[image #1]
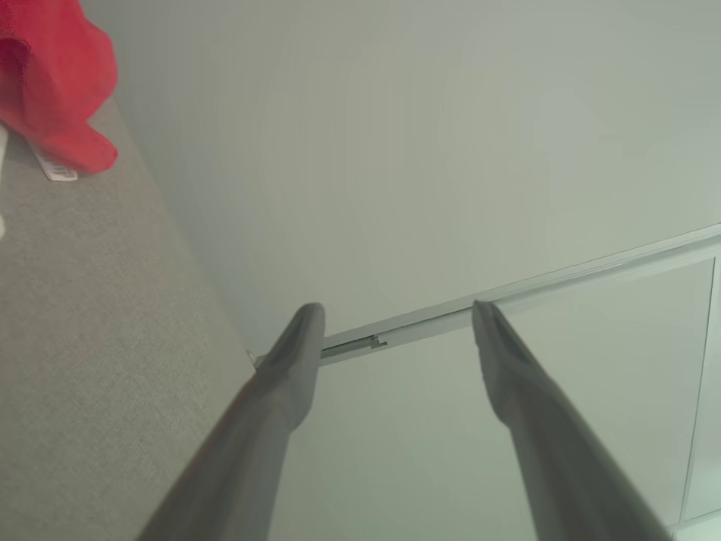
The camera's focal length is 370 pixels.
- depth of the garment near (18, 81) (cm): 17.3
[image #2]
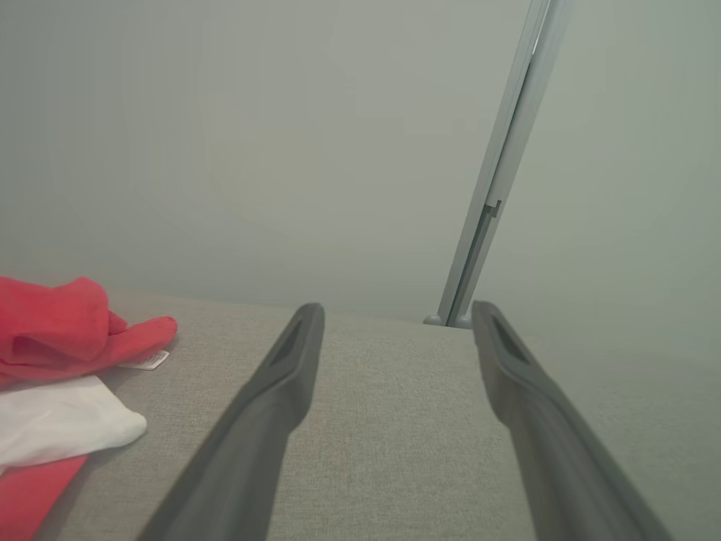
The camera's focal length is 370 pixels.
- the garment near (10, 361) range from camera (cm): 22.4
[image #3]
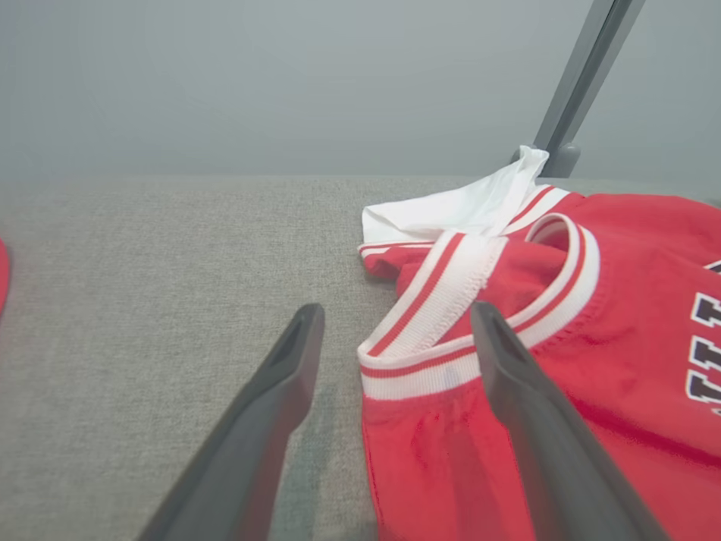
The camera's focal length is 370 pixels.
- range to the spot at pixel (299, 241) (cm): 21.1
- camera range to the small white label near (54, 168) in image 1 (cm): 24.6
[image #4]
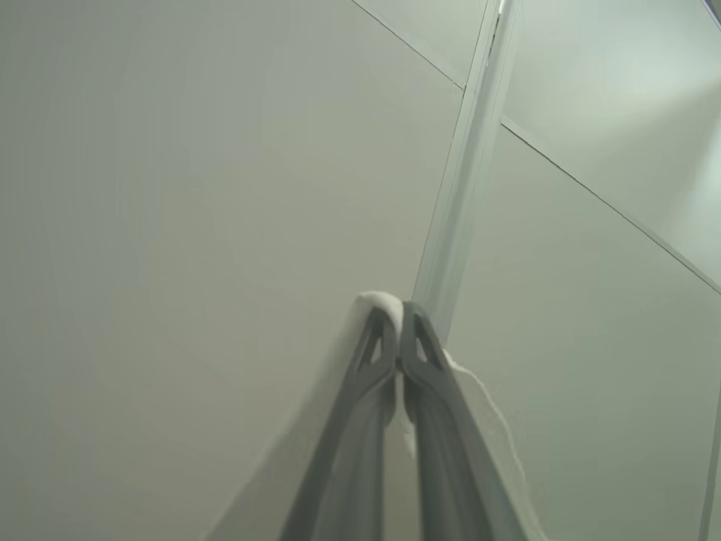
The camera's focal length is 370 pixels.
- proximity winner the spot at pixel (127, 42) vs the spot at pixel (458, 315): spot at pixel (127, 42)
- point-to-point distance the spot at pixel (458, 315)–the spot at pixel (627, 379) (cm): 44.6
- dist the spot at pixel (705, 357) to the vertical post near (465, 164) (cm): 85.1
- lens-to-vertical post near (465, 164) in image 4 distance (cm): 50.5
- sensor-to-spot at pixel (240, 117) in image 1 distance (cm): 59.2
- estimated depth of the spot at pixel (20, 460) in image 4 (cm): 29.3
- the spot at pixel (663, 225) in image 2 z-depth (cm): 72.7
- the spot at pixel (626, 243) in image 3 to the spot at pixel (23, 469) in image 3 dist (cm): 24.7
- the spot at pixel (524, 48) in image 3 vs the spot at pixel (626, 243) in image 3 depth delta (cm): 28.6
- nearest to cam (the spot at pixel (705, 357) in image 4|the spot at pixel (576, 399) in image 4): spot at pixel (576, 399) in image 4
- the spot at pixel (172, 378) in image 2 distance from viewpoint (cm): 30.5
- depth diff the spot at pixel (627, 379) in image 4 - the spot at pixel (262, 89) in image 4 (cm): 27.0
